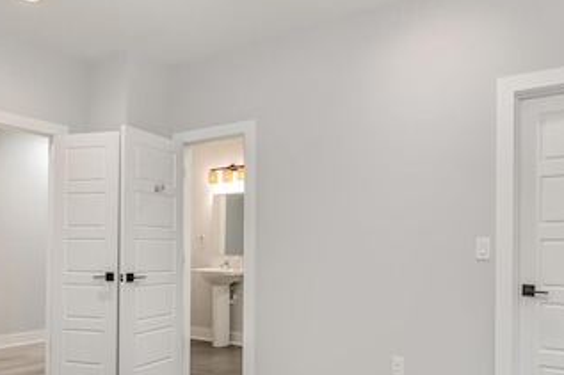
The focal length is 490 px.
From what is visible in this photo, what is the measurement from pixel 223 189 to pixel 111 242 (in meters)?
2.37

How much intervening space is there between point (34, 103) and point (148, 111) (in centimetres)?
86

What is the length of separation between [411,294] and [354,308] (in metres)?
0.42

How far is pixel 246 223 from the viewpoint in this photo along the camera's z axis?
375 centimetres

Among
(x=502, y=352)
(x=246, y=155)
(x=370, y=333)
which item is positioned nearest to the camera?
(x=502, y=352)

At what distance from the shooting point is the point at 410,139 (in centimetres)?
312

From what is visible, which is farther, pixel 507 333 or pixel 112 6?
pixel 112 6

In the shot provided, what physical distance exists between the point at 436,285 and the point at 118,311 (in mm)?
2351

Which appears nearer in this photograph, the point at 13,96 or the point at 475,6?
the point at 475,6

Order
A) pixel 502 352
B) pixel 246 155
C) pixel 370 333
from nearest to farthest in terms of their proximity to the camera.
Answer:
pixel 502 352 → pixel 370 333 → pixel 246 155

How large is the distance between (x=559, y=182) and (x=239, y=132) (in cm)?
225

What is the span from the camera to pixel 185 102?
14.1 feet

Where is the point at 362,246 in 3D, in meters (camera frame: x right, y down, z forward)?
(0.54, 0.41, 3.23)

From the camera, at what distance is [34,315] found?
5.81 meters

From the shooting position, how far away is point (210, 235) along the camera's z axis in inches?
239

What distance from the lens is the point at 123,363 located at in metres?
3.51

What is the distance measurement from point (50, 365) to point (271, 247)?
202 cm

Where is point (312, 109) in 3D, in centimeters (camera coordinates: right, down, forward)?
(22, -53, 354)

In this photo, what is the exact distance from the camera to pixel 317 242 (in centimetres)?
342

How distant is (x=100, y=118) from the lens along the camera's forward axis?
13.9ft

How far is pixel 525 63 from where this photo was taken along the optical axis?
9.19 feet

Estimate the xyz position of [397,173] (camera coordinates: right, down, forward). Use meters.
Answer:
(0.74, -0.08, 3.14)
